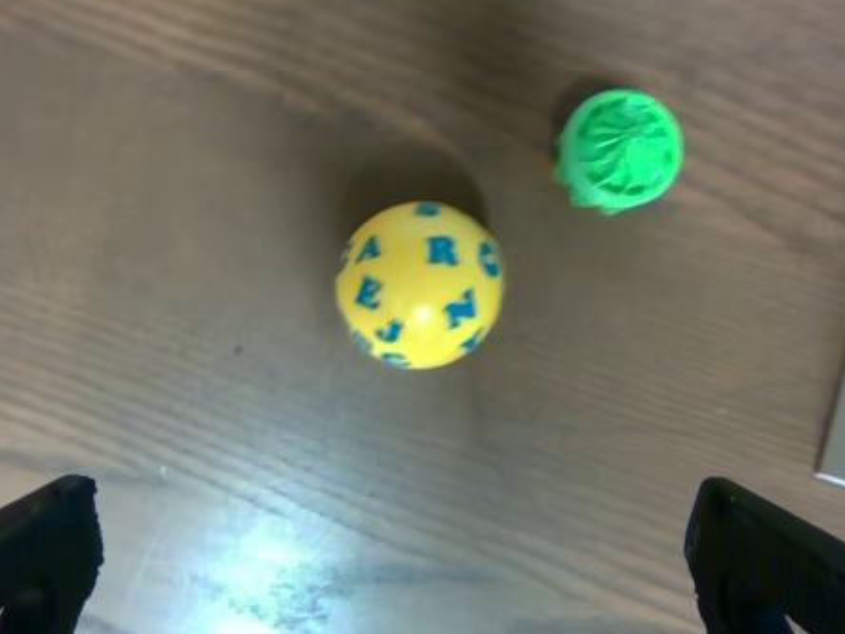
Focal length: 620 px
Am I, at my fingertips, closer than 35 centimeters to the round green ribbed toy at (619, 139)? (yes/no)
yes
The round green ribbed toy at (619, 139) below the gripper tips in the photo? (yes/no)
no
